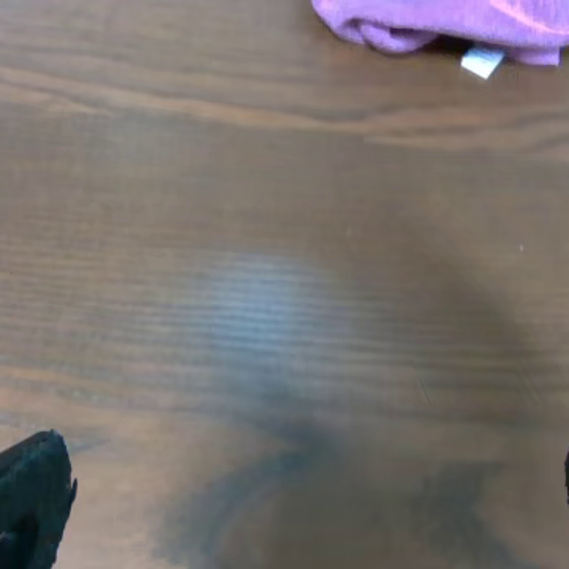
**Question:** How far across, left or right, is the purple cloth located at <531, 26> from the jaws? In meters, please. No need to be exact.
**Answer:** 0.14 metres to the right or so.

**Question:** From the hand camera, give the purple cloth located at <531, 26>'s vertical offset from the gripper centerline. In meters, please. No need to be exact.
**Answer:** The purple cloth located at <531, 26> is 0.08 metres up.

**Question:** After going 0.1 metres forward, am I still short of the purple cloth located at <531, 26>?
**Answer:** yes

